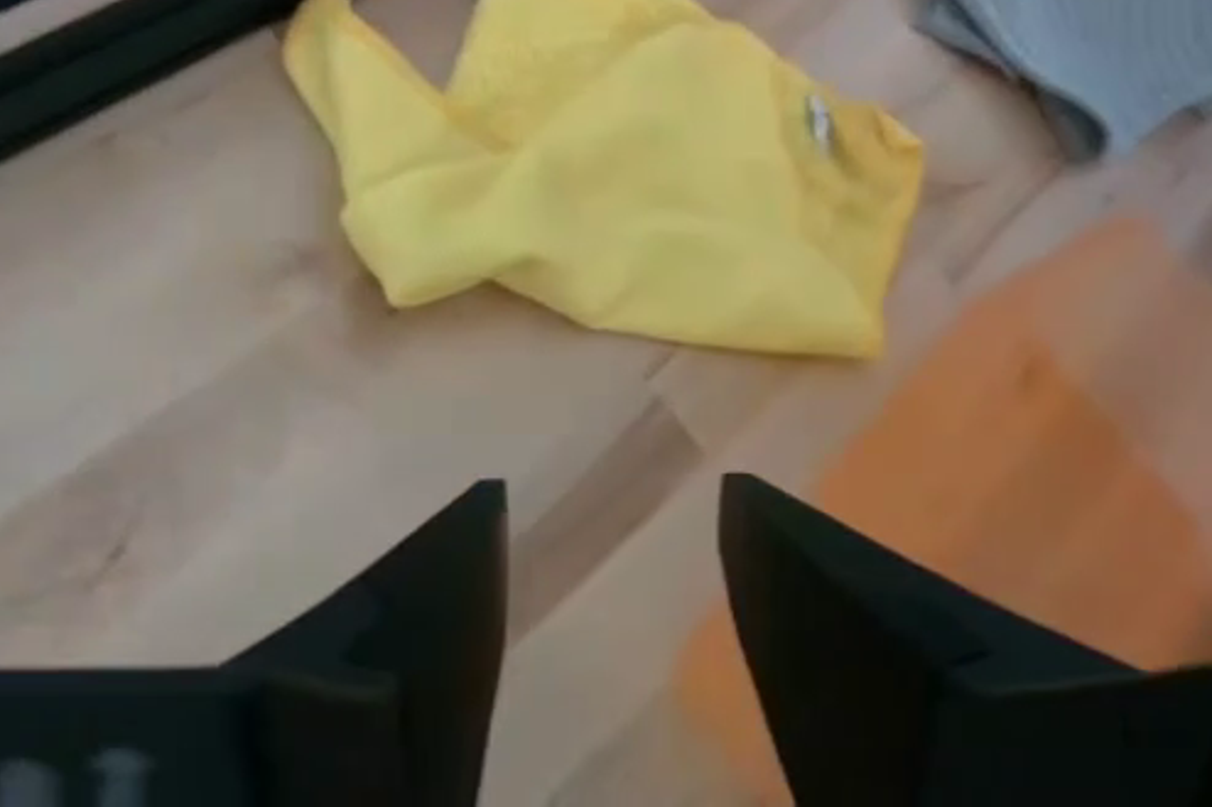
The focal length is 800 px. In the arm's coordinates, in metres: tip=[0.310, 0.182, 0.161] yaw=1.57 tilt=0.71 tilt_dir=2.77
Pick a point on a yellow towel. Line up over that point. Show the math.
Yellow towel: at (636, 172)
Going straight down, the gripper lands at: (421, 576)
Offset right in the image ≈ 0.070 m
Offset up in the image ≈ 0.146 m
Image right, in the arm's axes = (cos(yaw), sin(yaw)) = (cos(1.57), sin(1.57)) = (0.001, 1.000)
Image up, in the arm's axes = (-sin(yaw), cos(yaw)) = (-1.000, 0.001)
Move = offset right × image right + offset up × image up = 0.070 × (0.001, 1.000) + 0.146 × (-1.000, 0.001) = (-0.146, 0.070) m
Target = tip + move = (0.310, 0.182) + (-0.146, 0.070) = (0.164, 0.252) m
Length of the move = √((-0.146)² + 0.070²) = 0.162 m
Already lined up (within 0.02 m)? 0.162 ≥ 0.02, so no
